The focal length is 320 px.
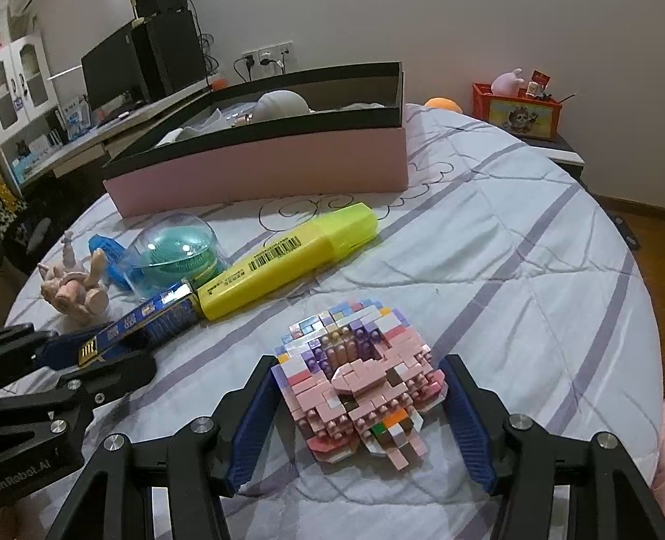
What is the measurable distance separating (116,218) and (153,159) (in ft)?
0.328

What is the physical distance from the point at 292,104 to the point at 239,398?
0.197 metres

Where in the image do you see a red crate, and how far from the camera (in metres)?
(518,111), 0.908 metres

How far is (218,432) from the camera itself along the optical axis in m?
0.073

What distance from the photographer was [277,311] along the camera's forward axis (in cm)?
15.0

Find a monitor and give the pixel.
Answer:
(111, 67)

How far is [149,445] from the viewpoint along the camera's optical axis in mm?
68

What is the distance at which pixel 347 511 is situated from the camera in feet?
0.262

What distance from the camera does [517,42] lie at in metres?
0.871

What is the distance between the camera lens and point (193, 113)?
0.371 metres

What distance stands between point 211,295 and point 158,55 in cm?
130.1

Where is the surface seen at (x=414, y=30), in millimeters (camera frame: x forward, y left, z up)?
(966, -296, 945)

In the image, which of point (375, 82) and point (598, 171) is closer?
point (375, 82)

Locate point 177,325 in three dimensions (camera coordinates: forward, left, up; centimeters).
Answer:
(14.9, 8.0, -2.8)

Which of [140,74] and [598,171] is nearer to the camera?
[140,74]

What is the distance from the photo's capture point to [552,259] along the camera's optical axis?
13.8 centimetres

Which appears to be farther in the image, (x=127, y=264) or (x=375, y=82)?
(x=375, y=82)

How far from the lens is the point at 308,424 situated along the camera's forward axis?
3.60 inches
